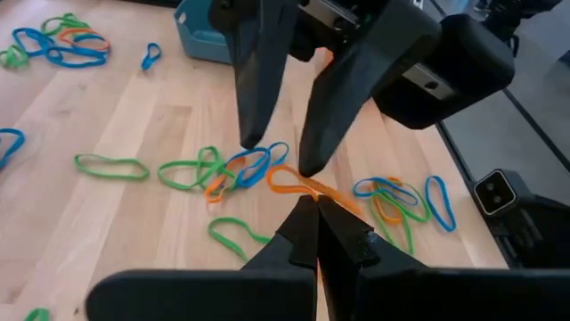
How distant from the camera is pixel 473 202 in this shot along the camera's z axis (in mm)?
367

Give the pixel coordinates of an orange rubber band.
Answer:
(298, 184)

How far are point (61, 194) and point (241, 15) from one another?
0.276 meters

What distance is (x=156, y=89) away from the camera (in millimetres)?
403

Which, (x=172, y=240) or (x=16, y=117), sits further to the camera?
(x=16, y=117)

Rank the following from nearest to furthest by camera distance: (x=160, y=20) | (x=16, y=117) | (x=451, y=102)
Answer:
(x=451, y=102) < (x=16, y=117) < (x=160, y=20)

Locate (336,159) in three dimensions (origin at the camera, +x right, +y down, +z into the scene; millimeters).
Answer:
(63, -6, 376)

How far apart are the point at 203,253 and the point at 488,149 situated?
2.013 m

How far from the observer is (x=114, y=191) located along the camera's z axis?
0.969ft

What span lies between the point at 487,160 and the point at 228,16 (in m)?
2.003

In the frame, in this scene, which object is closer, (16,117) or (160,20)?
(16,117)

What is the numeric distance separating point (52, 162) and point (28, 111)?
0.093 metres

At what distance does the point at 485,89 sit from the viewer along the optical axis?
0.471 feet

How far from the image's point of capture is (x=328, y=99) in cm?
11.2

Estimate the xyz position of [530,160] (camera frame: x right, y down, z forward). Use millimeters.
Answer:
(1518, -21, 1784)

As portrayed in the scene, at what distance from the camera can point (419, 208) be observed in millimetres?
347

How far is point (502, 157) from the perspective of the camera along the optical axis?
1751 millimetres

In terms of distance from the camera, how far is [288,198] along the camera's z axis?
1.068 feet
